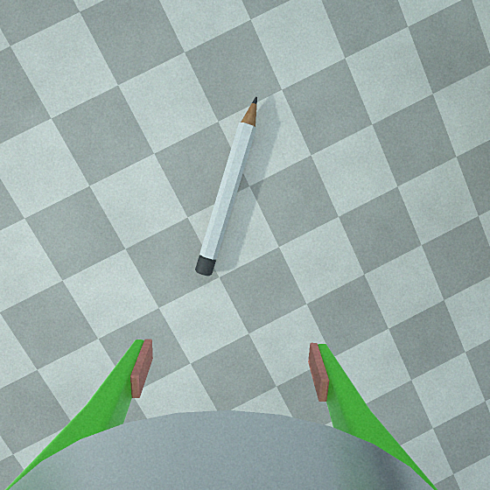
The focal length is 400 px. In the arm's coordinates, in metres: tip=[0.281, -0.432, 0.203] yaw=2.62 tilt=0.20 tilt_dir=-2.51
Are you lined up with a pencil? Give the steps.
Pencil: at (227, 192)
Where the gripper would land: (218, 274)
Gap right in the picture ≈ 0.003 m
Gap up in the picture ≈ 0.048 m
Picture right, in the arm's axes = (cos(yaw), sin(yaw)) = (cos(2.62), sin(2.62)) = (-0.867, 0.498)
Picture up, in the arm's axes = (-sin(yaw), cos(yaw)) = (-0.498, -0.867)
Move = gap right * picture right + gap up * picture up = 0.003 * (-0.867, 0.498) + 0.048 * (-0.498, -0.867) = (-0.027, -0.040) m
Target = tip + move = (0.281, -0.432) + (-0.027, -0.040) = (0.254, -0.472) m
Distance to move = sqrt((-0.027)^2 + (-0.040)^2) = 0.048 m
Lined up (within 0.02 m)? 0.048 >= 0.02, so no
